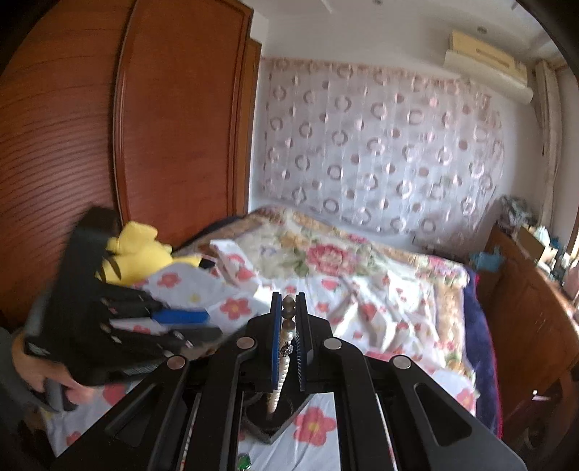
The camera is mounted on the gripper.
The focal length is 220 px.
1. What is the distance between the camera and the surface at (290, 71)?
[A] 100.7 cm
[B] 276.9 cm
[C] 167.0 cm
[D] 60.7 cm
C
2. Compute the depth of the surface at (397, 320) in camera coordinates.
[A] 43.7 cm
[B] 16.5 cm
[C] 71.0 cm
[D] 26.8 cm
C
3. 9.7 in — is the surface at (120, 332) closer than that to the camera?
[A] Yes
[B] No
A
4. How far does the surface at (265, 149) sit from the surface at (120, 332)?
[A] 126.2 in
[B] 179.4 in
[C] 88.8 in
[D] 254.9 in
C
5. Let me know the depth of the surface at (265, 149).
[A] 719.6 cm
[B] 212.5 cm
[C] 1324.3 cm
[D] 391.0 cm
B
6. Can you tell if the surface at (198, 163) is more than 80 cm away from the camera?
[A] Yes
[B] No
A
